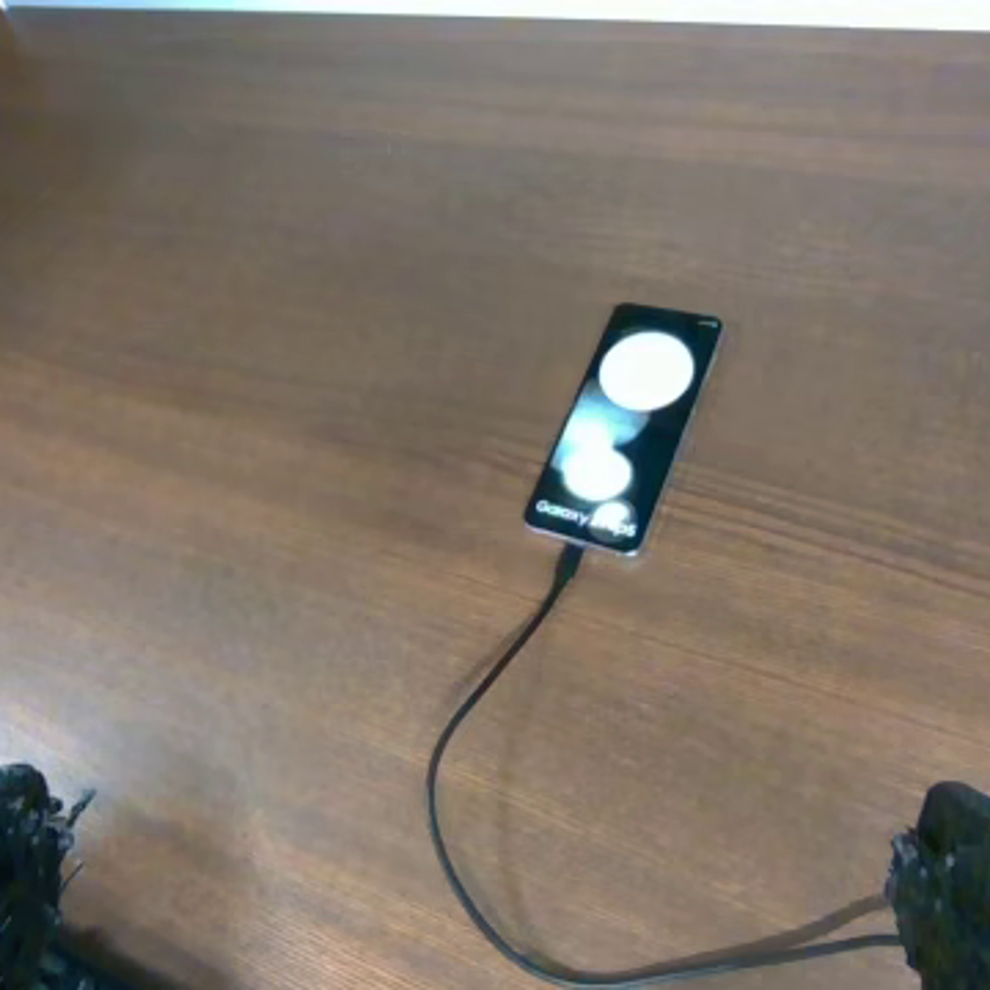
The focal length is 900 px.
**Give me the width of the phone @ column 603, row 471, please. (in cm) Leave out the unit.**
6.7

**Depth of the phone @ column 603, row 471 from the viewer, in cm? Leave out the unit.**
52.0

